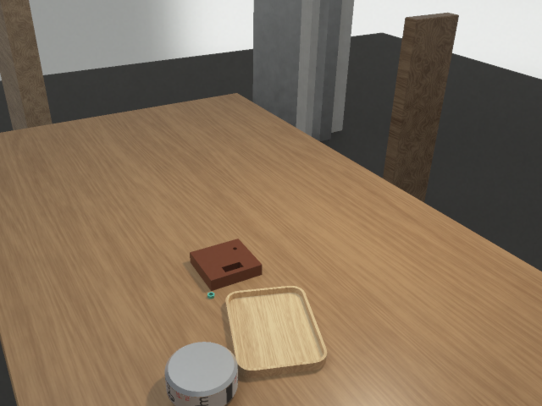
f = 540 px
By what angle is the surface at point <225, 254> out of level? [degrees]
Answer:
0°
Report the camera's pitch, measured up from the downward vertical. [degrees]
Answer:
60°
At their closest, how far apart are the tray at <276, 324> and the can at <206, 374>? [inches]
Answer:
0.2in
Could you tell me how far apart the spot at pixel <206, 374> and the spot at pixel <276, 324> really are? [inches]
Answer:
5.9in
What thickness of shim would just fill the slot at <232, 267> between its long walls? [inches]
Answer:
0.6in
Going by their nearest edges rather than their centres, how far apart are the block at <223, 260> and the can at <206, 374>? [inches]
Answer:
5.4in
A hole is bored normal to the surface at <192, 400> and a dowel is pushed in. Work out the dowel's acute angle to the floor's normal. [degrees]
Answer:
89°
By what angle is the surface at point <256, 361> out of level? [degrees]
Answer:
0°
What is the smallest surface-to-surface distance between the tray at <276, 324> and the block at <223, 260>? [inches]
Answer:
1.2in
